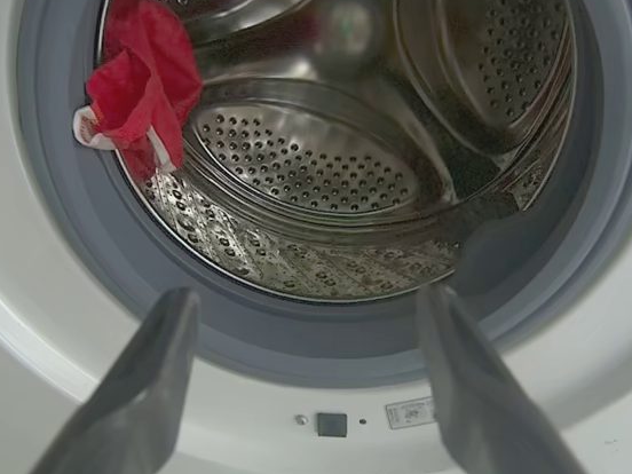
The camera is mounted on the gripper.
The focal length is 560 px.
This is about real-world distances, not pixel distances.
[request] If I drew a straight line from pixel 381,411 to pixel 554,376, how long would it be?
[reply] 0.123 metres
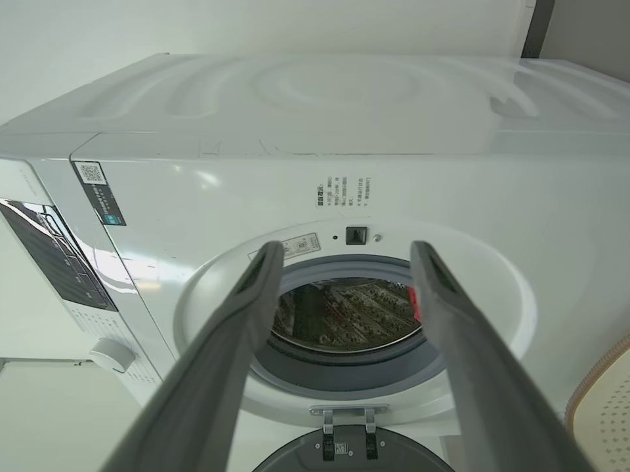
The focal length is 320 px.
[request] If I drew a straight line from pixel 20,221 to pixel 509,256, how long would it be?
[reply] 0.502 metres
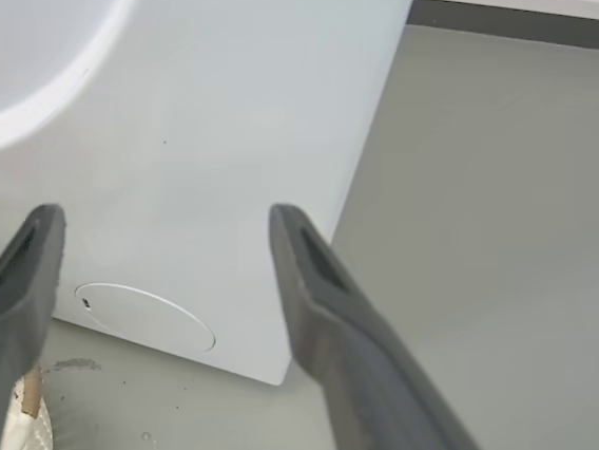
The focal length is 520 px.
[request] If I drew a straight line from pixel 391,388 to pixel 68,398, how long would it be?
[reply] 0.438 metres
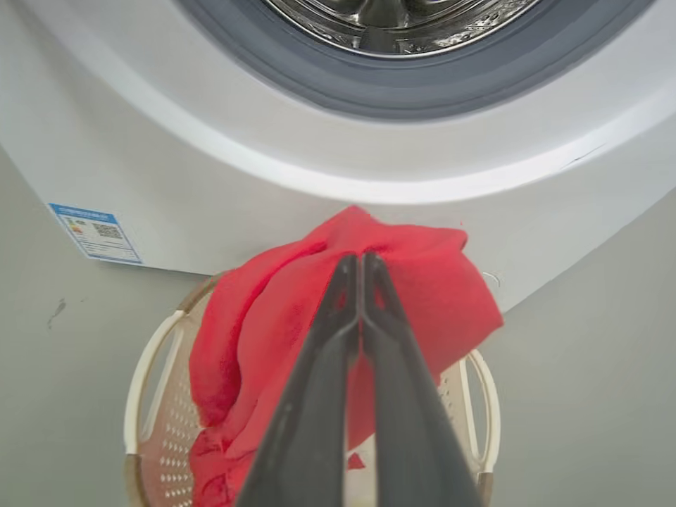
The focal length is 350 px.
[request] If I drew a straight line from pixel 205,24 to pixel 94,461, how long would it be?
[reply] 0.450 metres
